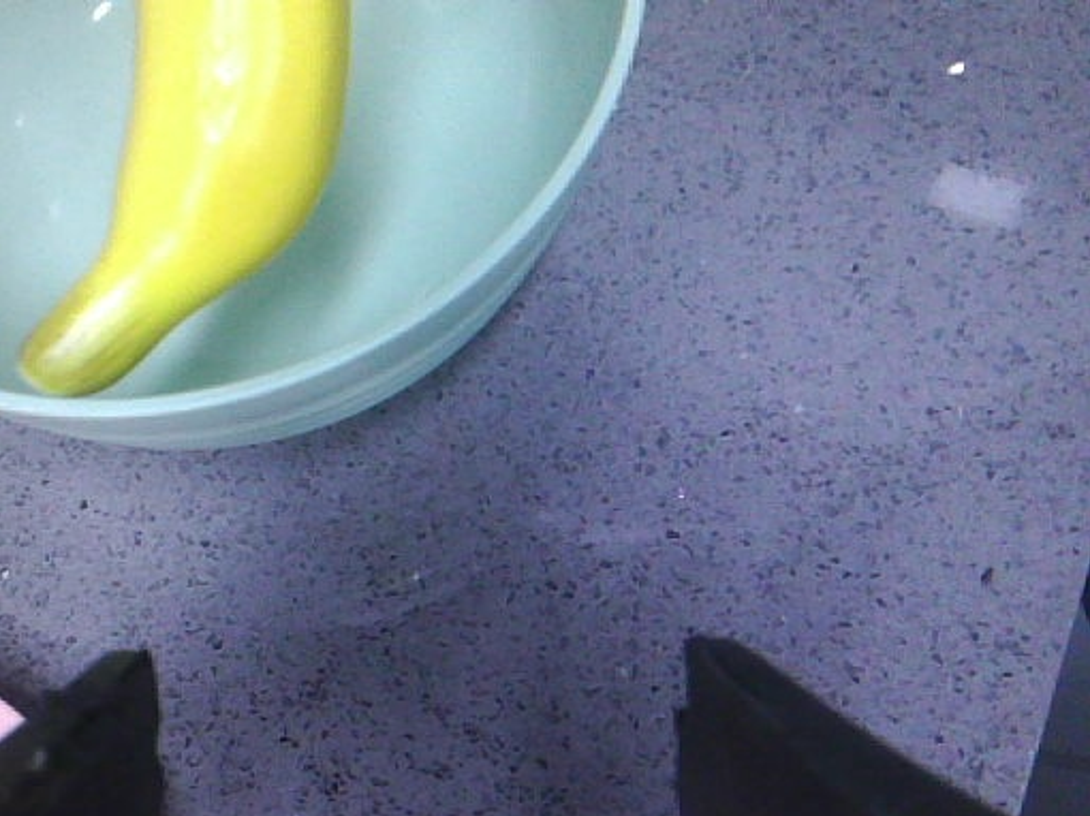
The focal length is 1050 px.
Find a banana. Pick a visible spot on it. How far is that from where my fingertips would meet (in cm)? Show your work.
Where the fingertips would meet: at (406, 769), depth ≈ 11.6 cm
Banana: at (240, 80), depth ≈ 20.5 cm
Forward = object depth - fingertip depth = 20.5 - 11.6 = 8.9 cm
Right of the fingertips ≈ -3.2 cm
Down from the fingertips ≈ -10.9 cm
Total distance = sqrt(forward^2 + right^2 + down^2) = sqrt(8.9^2 + (-3.2)^2 + (-10.9)^2) = 14.4 cm
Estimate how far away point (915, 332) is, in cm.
27.6
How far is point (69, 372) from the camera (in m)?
0.216
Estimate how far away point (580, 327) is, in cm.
28.4
